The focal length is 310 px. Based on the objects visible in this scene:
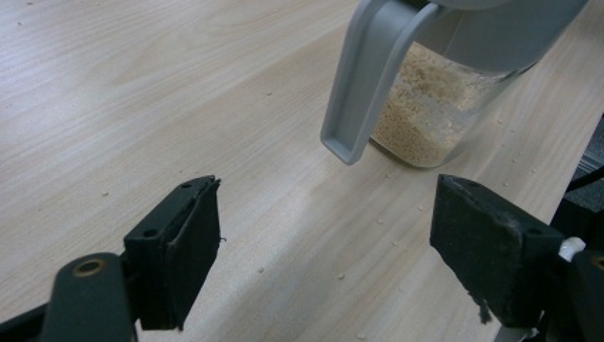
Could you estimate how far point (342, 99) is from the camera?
0.435 ft

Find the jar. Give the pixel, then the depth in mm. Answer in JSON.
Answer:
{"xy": [435, 107], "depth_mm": 141}

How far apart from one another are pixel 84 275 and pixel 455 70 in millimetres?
138

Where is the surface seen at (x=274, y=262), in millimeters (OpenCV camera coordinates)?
(-13, 41, 139)

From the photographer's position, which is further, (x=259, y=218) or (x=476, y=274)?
(x=259, y=218)

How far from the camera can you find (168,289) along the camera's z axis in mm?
66

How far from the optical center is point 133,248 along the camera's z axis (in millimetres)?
64

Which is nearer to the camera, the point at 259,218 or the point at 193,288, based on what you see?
the point at 193,288

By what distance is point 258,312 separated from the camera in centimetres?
12.7

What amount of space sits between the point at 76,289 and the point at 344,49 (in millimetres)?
106

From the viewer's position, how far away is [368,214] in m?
0.16

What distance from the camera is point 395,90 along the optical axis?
15.1 cm

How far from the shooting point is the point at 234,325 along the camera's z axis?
0.12m

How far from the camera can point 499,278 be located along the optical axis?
0.07m

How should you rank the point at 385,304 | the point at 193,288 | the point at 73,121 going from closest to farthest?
the point at 193,288, the point at 385,304, the point at 73,121

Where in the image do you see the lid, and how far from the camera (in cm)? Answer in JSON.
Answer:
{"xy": [363, 86], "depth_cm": 12.1}

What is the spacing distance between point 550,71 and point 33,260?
1.153 ft

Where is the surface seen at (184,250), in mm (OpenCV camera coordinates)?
(-28, 18, 72)

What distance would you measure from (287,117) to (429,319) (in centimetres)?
13.0
